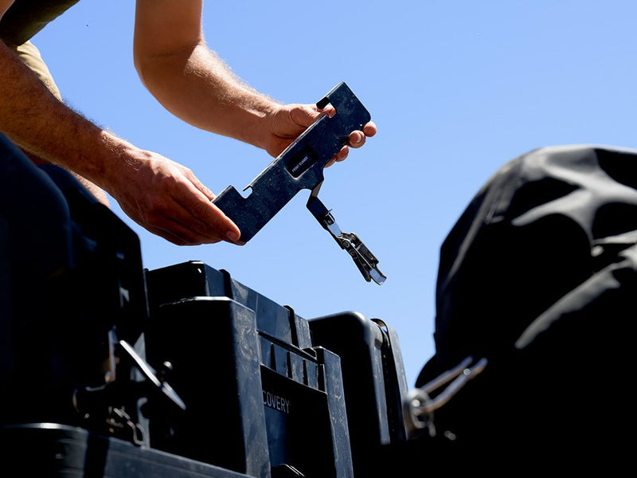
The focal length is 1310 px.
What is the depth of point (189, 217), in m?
1.499
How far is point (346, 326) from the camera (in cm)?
155.9
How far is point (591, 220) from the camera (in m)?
0.994
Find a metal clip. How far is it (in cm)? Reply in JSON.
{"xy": [346, 240], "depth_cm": 164.9}
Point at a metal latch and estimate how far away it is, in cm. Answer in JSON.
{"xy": [305, 176], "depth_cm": 161.4}
